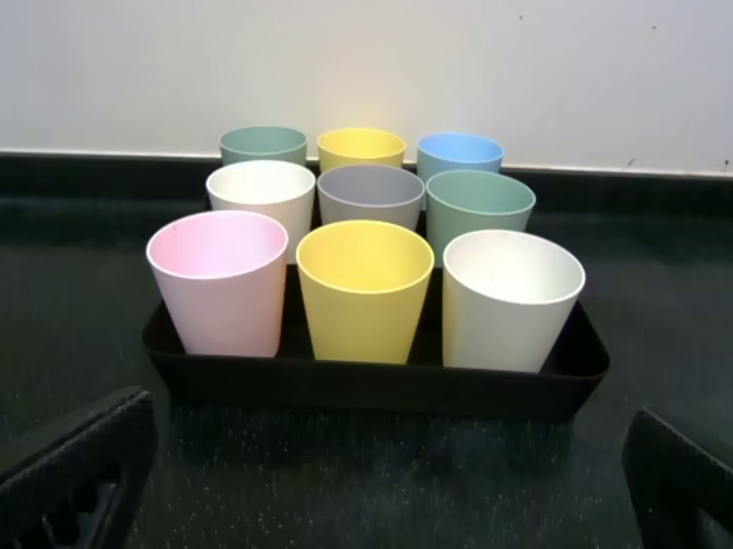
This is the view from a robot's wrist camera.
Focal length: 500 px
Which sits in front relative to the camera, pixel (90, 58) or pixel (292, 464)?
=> pixel (292, 464)
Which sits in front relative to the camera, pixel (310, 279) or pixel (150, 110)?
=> pixel (310, 279)
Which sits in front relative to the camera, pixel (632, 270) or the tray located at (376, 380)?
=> the tray located at (376, 380)
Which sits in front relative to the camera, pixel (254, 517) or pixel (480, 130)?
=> pixel (254, 517)
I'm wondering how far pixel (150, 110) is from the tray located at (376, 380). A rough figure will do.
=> about 346mm
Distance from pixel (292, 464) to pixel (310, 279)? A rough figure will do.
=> about 98mm
